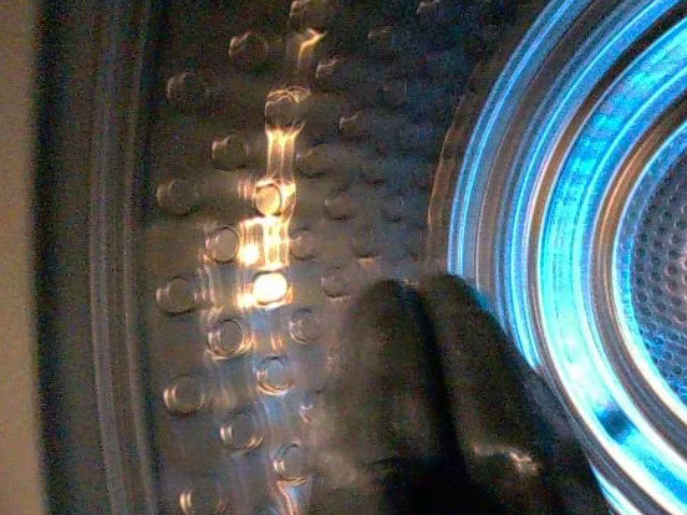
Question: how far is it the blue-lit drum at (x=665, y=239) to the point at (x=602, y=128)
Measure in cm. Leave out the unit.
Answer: 11.9

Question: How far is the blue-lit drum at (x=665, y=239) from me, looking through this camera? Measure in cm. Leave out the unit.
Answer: 44.0

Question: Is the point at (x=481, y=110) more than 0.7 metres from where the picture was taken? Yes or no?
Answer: No.

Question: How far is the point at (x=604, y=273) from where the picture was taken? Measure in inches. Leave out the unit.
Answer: 18.9

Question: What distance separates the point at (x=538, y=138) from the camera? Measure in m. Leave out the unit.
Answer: 0.431

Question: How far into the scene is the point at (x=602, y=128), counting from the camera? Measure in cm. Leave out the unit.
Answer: 41.7

